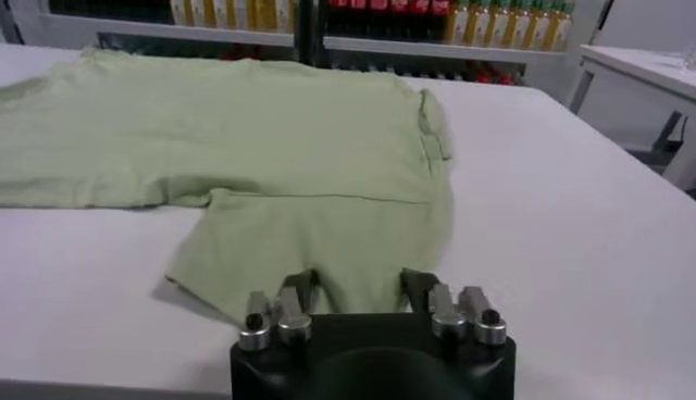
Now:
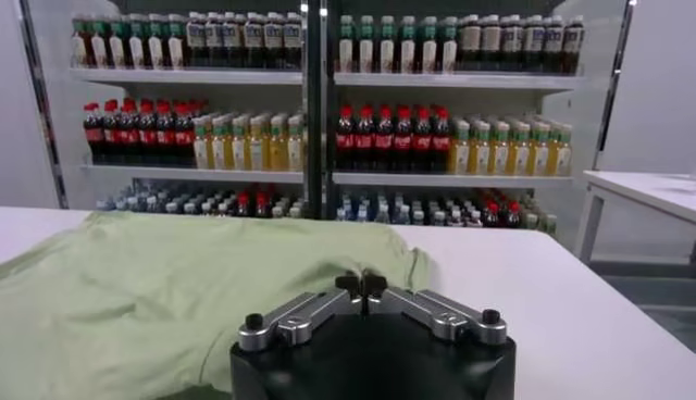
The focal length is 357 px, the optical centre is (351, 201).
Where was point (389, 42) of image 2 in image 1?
out of view
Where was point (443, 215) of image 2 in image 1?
hidden
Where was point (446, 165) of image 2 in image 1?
[442, 33]
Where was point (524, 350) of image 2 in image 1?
[519, 166]
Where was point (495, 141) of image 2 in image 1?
[496, 9]
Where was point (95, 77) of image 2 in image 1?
out of view
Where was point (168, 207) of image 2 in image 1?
hidden
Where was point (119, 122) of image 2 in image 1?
out of view
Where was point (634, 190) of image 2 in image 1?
[626, 63]
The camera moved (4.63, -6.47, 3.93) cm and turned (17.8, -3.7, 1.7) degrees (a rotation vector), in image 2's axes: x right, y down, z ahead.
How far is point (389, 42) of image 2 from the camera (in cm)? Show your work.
Match in image 1: out of view, so can't triangulate
Depth by eye ~ 126.9 cm
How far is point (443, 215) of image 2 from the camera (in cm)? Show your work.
Match in image 1: hidden, so can't triangulate
Depth by eye ~ 137.2 cm
